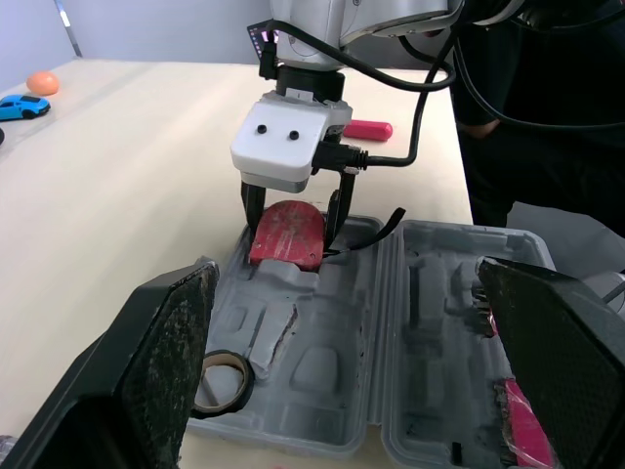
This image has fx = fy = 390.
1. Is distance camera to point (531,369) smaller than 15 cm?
yes
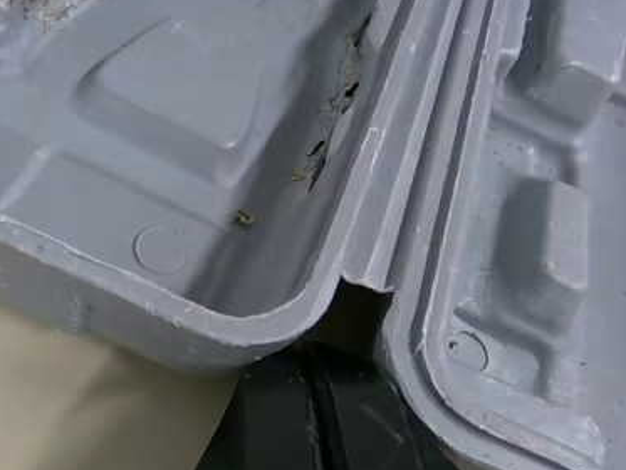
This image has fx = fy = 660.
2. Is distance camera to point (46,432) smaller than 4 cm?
no
